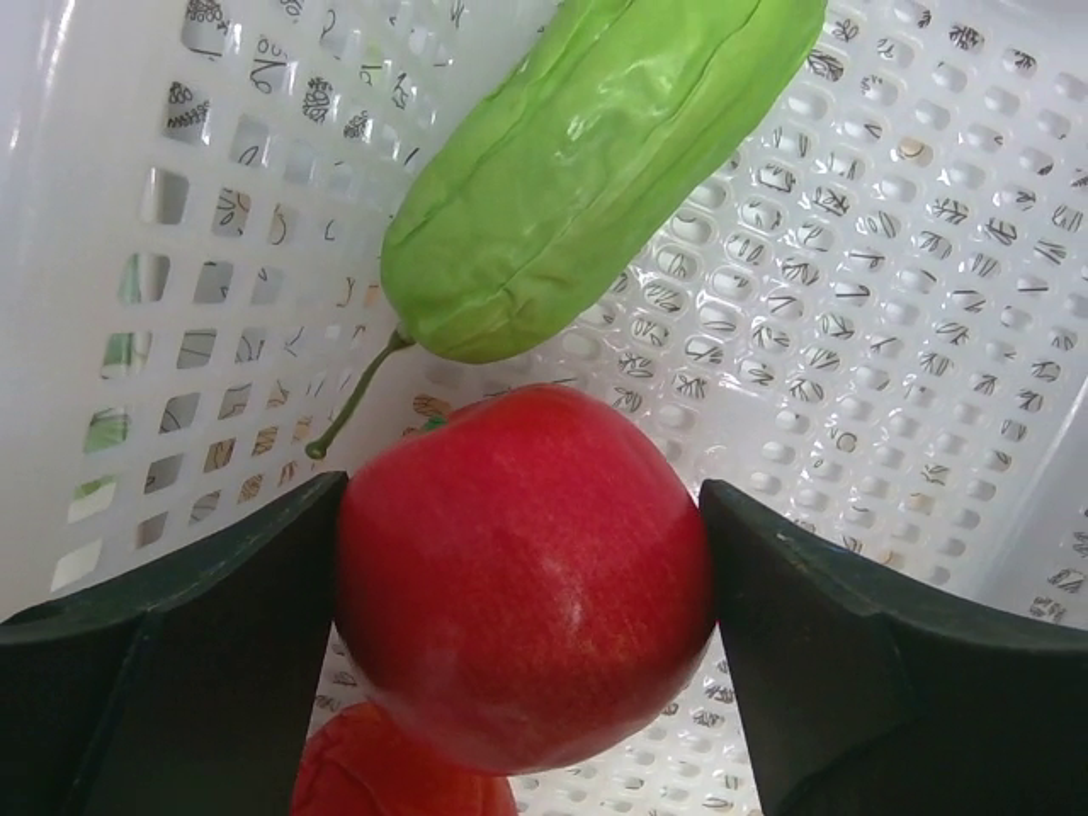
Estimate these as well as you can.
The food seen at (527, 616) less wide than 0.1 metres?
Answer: yes
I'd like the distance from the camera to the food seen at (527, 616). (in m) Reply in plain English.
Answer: Roughly 0.100 metres from the viewpoint.
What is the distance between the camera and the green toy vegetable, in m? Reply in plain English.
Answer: Close to 0.119 metres.
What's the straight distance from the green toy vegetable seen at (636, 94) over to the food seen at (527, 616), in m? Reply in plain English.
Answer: Around 0.092 metres.
